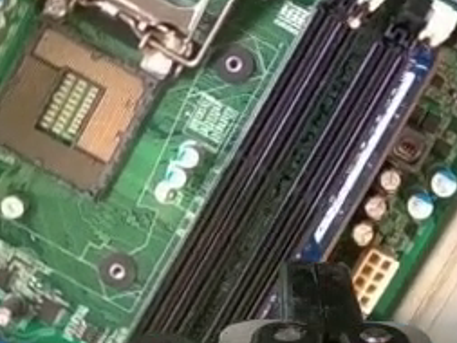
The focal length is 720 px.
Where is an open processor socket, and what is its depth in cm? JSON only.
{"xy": [76, 96], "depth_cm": 21.9}
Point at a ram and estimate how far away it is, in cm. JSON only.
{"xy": [373, 141], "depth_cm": 19.7}
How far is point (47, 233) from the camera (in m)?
0.224
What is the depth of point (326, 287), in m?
0.149
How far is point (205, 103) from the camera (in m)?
0.220
